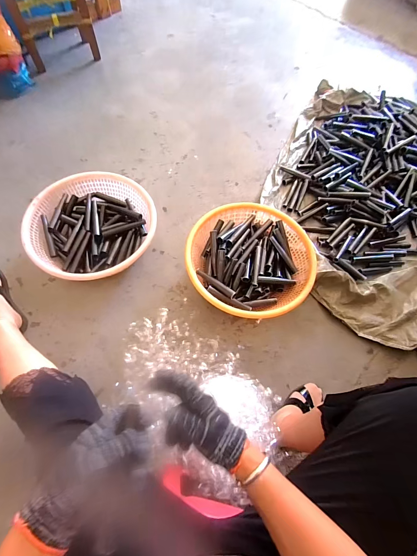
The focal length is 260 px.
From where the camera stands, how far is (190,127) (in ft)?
4.042

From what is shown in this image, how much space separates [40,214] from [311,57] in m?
1.680

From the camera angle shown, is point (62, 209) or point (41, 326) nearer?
point (41, 326)

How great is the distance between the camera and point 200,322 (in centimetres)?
83.5

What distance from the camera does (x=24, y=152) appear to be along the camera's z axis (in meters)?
1.080

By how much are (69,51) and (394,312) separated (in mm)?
1875

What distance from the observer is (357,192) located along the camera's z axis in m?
1.010

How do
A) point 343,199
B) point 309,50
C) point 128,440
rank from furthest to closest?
point 309,50, point 343,199, point 128,440

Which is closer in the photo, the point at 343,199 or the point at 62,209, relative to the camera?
the point at 62,209

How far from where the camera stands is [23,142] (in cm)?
109.8

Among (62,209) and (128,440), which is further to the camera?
(62,209)

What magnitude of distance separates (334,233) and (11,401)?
1085mm

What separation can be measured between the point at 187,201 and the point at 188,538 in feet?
3.166

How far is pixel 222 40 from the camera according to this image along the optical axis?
151.4 centimetres

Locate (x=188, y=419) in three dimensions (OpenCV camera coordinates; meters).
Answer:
(-0.026, 0.184, 0.331)

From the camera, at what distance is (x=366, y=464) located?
0.387 metres

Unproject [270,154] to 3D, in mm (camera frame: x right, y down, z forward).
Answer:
(272, -543, 1171)

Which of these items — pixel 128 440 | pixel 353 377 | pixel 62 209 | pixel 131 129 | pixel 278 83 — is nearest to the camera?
pixel 128 440

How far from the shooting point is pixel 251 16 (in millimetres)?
1667

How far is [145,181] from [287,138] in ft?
2.215

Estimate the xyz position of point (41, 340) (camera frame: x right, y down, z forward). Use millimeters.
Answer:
(-502, 189, 773)

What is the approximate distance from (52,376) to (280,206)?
946 millimetres

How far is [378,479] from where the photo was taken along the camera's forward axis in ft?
1.227
